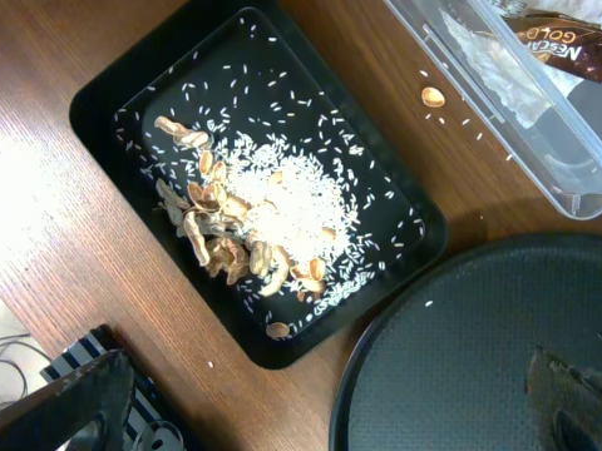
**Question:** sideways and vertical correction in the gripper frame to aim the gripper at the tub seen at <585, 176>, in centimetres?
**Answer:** right by 21 cm / down by 4 cm

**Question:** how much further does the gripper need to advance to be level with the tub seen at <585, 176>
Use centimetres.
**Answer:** 25 cm

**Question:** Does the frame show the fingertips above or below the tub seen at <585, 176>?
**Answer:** below

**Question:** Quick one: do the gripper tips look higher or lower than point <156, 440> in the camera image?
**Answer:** higher

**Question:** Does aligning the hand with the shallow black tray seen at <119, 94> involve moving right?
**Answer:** no

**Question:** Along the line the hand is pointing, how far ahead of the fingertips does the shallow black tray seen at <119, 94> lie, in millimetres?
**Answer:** 283 mm

